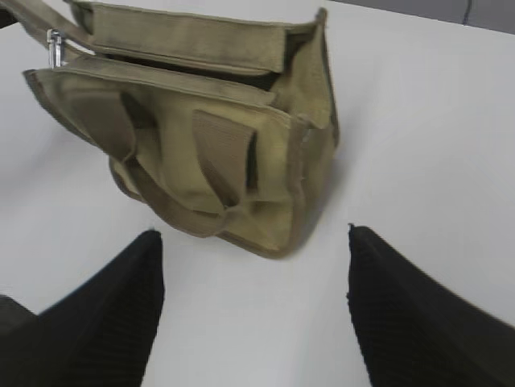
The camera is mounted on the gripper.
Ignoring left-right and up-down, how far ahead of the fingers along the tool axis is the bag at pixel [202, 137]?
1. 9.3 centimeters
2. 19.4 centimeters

2. 19.4 centimeters

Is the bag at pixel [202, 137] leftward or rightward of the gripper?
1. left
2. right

1. left

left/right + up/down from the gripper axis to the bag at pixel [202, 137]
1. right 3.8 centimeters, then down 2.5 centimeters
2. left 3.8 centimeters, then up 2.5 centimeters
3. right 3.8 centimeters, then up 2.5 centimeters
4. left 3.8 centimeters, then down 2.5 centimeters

4. left 3.8 centimeters, then down 2.5 centimeters

